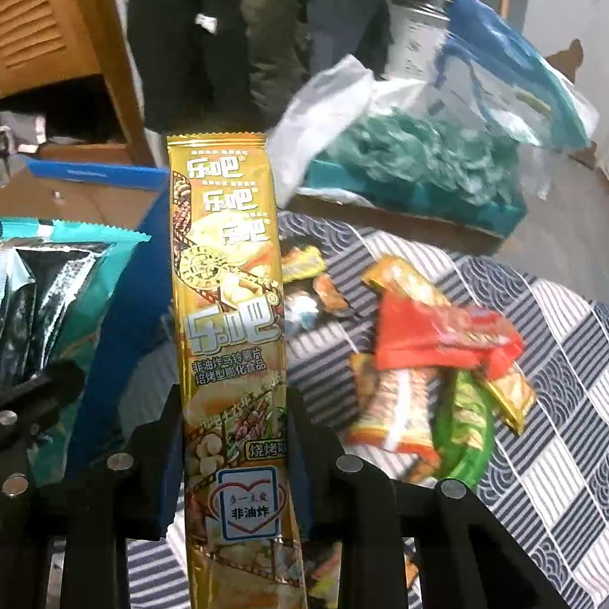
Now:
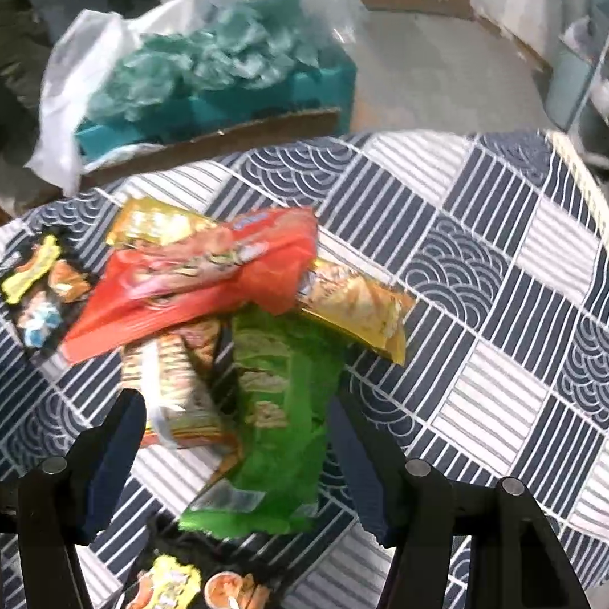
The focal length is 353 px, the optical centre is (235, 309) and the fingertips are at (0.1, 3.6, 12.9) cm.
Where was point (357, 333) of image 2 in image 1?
[509, 408]
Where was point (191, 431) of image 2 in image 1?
[417, 440]
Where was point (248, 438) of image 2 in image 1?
[455, 452]
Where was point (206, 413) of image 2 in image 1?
[429, 430]
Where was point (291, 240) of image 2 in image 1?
[517, 341]
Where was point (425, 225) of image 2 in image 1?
[549, 352]
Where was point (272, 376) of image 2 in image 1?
[479, 416]
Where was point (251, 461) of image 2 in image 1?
[459, 466]
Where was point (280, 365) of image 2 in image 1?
[481, 411]
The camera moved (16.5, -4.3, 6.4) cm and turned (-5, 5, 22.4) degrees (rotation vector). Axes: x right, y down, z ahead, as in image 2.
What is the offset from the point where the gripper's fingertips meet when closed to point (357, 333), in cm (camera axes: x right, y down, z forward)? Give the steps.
In image 1: (509, 408)
Lens distortion: too large to triangulate
Estimated depth ~ 19.8 cm
Right of the camera ~ 7.2 cm
Down from the camera ~ 1.4 cm
From the fingertips = (right, down, depth) - fingertips = (7.2, 1.4, 19.8) - (0.1, 3.6, 12.9) = (7.1, -2.2, 6.9) cm
Is that point where the fingertips would close? no
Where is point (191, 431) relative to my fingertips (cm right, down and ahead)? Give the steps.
In image 1: (417, 440)
Lens distortion: too large to triangulate
Estimated depth ~ 18.1 cm
Right of the camera ~ -2.3 cm
Down from the camera ~ 6.6 cm
From the fingertips = (right, down, depth) - fingertips = (-2.3, 6.6, 18.1) - (0.1, 3.6, 12.9) = (-2.4, 3.0, 5.2) cm
Is that point where the fingertips would close? no
